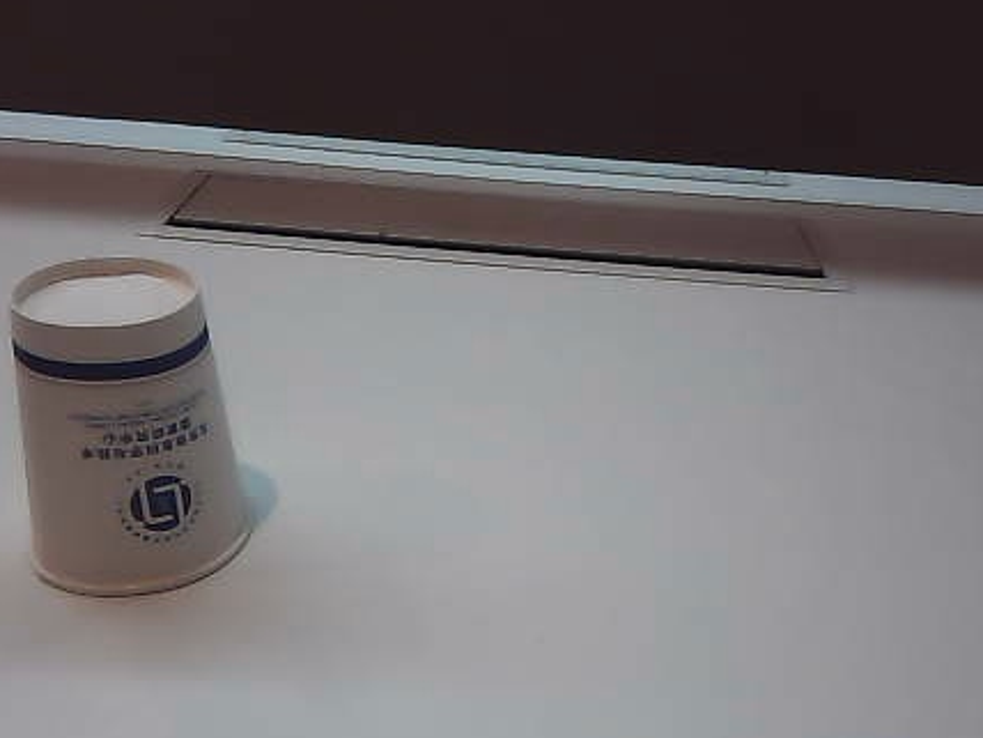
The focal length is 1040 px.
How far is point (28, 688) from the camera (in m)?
0.292
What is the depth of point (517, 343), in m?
0.496
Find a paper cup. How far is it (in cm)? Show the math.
Pixel: (136, 502)
Edge pixels: (115, 259), (146, 591)
Size in pixels = √((146 - 115)² + (591 - 259)²) = 333 px
True size ≈ 10.4 cm
Depth = focal length × true size / size in pixels = 1040 × 10.4 / 333 = 32.5 cm
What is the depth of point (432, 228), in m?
0.615
